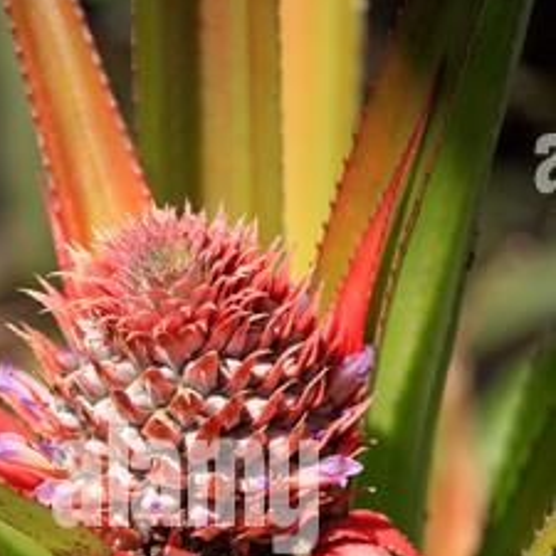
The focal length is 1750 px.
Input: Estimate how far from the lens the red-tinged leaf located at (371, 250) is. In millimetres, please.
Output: approximately 462 mm
